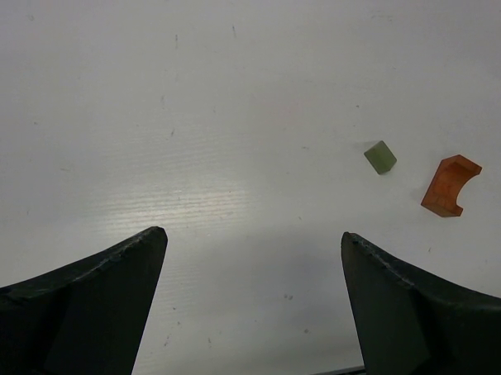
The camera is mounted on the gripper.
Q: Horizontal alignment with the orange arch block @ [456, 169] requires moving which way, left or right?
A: Right!
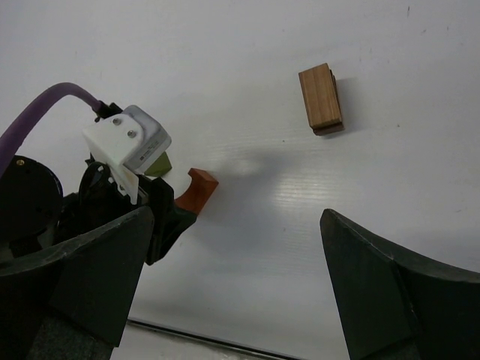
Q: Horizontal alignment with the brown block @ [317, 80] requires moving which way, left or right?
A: Right!
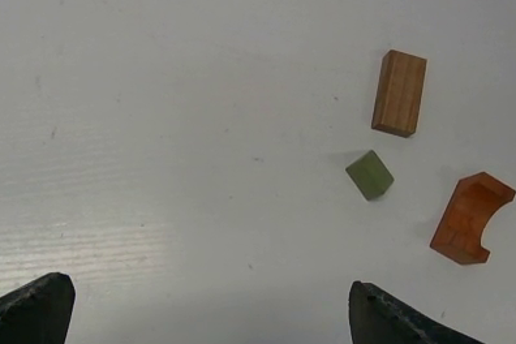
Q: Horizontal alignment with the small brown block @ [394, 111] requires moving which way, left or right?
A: Right!
